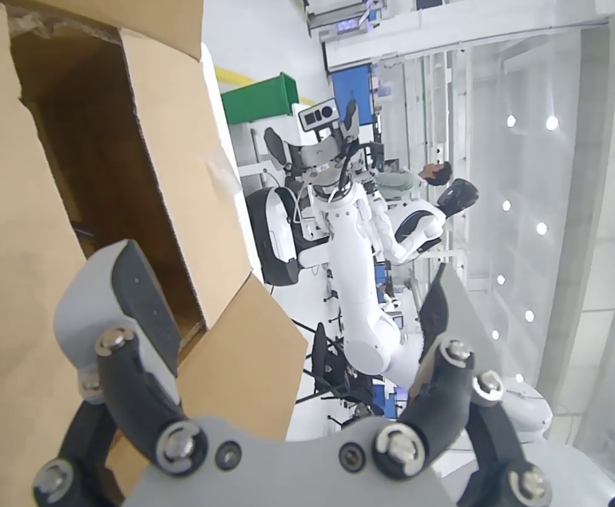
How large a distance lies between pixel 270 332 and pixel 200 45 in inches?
11.85

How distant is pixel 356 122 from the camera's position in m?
0.391

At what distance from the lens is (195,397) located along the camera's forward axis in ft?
0.684

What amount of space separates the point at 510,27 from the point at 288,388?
16.997 feet

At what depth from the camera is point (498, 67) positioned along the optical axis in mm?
4708

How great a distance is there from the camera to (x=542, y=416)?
1.656ft

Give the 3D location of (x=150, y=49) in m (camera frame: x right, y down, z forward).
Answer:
(-0.114, -0.149, 0.198)

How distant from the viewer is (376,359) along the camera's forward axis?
2.021ft

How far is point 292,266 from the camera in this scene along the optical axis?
213.1 centimetres

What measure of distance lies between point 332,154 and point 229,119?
1830mm

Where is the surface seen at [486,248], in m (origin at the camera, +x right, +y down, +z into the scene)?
(3.555, -0.098, 5.971)

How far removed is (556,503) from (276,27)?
402.5 centimetres

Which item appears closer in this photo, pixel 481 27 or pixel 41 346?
pixel 41 346

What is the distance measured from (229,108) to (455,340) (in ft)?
7.126

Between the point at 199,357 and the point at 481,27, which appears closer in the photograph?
the point at 199,357

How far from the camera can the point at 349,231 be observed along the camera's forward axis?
0.552 metres

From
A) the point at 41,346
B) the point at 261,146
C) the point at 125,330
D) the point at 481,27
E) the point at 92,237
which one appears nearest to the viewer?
the point at 125,330

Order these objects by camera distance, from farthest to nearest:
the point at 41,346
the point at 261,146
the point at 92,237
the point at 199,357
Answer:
the point at 261,146 > the point at 92,237 > the point at 199,357 > the point at 41,346

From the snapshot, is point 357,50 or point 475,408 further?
point 357,50

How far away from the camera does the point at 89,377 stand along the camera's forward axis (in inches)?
2.95

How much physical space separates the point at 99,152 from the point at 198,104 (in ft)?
0.474

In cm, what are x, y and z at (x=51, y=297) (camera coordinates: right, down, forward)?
(-12.9, 2.2, 13.6)

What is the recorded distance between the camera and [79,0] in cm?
14.5
